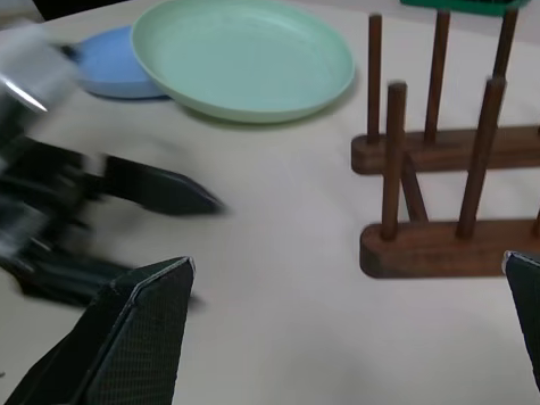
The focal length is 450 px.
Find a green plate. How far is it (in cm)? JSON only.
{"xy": [238, 57], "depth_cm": 42.9}
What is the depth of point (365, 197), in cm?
27.9
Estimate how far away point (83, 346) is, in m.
0.06
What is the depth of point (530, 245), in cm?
21.5
